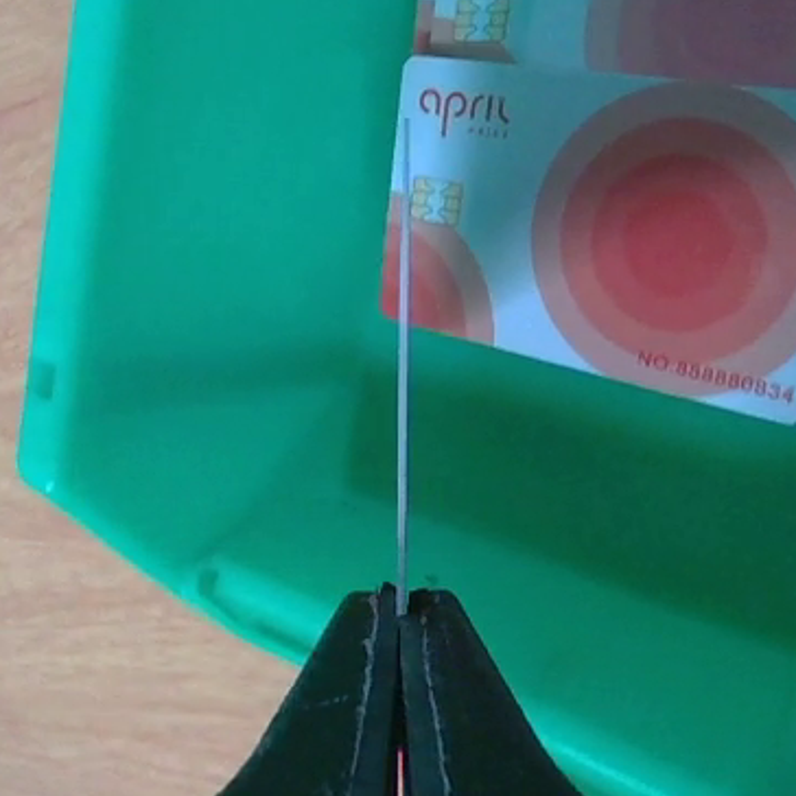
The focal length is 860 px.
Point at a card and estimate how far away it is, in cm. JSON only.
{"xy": [641, 232], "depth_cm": 15.2}
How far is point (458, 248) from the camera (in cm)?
17.2
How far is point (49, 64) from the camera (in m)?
0.244
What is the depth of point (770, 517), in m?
0.148
